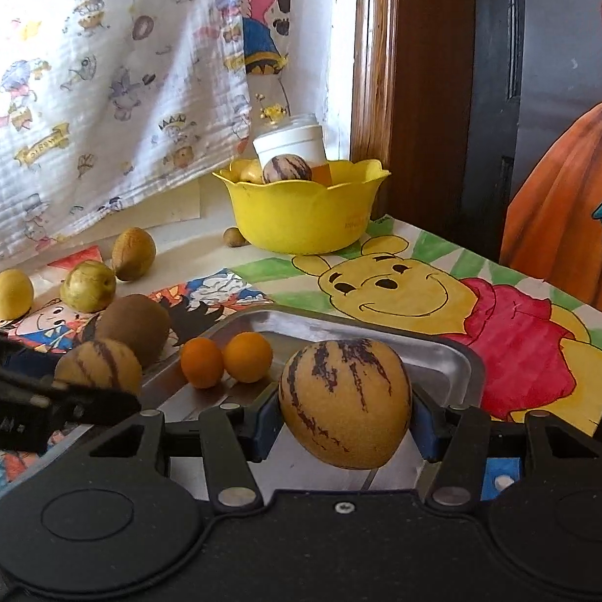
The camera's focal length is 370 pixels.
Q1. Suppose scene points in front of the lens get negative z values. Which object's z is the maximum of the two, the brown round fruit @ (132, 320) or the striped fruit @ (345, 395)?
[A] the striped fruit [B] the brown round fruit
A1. A

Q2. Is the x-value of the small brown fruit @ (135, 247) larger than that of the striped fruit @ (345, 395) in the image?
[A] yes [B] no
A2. B

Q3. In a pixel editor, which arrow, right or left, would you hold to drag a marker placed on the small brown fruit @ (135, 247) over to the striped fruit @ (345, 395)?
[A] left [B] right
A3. B

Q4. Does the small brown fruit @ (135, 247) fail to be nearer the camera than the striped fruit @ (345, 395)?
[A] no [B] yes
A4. B

